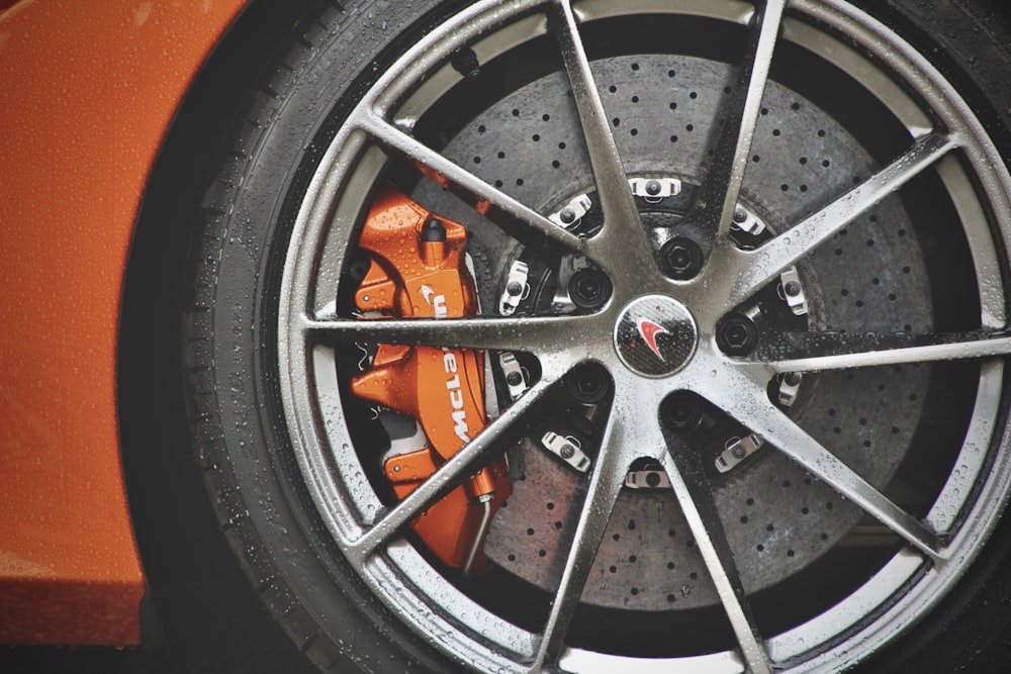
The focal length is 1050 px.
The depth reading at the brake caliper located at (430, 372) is 738 millimetres.
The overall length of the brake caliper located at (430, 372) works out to 276 millimetres.
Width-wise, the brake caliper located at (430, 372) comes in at 94 millimetres.
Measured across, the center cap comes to 55 millimetres.
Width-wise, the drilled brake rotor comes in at 399 millimetres.
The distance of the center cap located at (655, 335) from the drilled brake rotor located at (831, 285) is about 167 millimetres.
